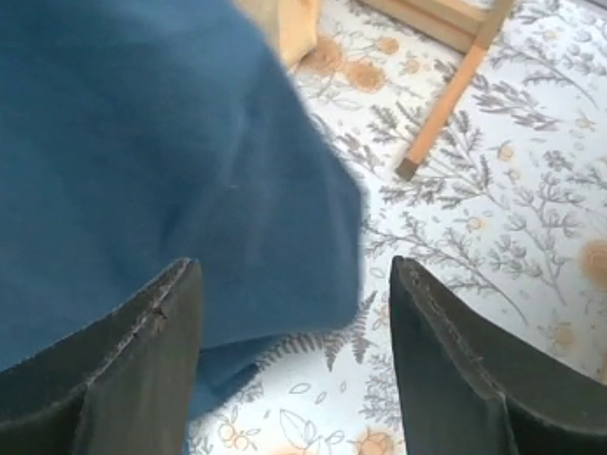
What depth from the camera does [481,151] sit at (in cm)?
51.0

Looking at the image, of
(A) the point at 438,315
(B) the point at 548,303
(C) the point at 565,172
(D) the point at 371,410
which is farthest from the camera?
(C) the point at 565,172

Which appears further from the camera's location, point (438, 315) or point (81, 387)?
point (438, 315)

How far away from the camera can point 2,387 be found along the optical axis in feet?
0.262

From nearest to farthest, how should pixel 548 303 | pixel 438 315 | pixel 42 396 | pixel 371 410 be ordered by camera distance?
pixel 42 396, pixel 438 315, pixel 371 410, pixel 548 303

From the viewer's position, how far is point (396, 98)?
0.521m

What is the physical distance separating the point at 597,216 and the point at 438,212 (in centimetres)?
12.0

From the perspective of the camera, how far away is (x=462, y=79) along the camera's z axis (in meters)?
0.509

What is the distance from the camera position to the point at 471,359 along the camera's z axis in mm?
91

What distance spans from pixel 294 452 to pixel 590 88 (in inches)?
14.59

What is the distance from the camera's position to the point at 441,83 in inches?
20.98

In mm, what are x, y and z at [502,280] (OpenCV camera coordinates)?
(134, 35, 466)

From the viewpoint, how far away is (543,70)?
21.79 inches

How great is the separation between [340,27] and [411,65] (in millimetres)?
66

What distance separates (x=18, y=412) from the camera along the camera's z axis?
0.228 feet

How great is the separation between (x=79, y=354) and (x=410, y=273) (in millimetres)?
64

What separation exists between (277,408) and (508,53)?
1.122 ft

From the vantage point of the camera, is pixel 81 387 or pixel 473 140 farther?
pixel 473 140

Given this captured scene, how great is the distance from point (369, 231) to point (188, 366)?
1.136 ft

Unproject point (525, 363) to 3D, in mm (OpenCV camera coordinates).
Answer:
(29, 17, 90)

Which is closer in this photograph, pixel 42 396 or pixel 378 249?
pixel 42 396

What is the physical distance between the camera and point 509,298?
0.461 m

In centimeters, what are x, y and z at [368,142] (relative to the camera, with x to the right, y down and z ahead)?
(4.7, -6.2, 50.1)
